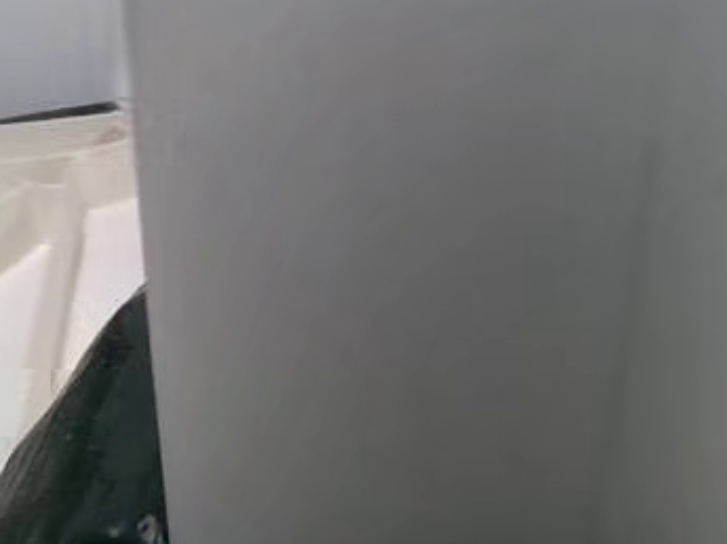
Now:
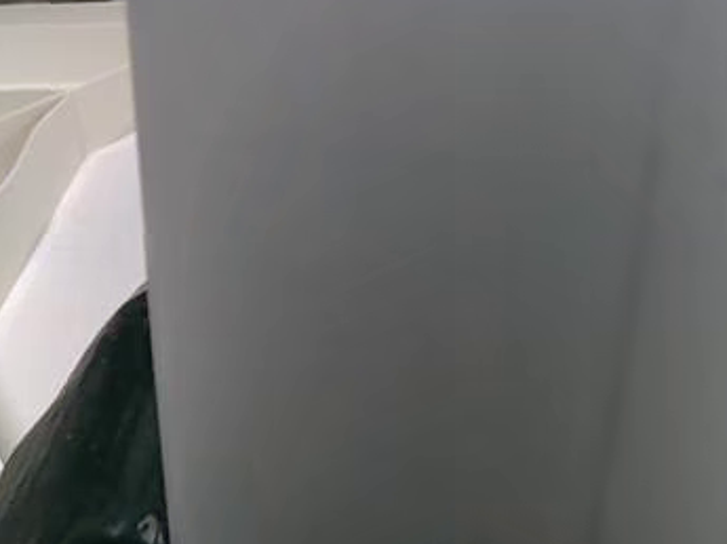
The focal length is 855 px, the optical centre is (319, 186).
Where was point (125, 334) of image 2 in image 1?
on the gripper
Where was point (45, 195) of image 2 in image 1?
out of view
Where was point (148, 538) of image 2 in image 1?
on the gripper
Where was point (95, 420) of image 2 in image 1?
on the gripper
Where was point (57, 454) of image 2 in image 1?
on the gripper
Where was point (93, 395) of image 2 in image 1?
on the gripper
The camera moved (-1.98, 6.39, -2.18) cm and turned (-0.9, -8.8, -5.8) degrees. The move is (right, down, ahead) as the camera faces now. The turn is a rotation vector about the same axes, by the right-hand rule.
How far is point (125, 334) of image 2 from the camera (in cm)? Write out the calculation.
In image 1: it moves with the camera, so can't triangulate
Depth ≈ 7.0 cm
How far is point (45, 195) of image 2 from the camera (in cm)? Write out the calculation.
In image 1: out of view, so can't triangulate
Depth ≈ 32.6 cm
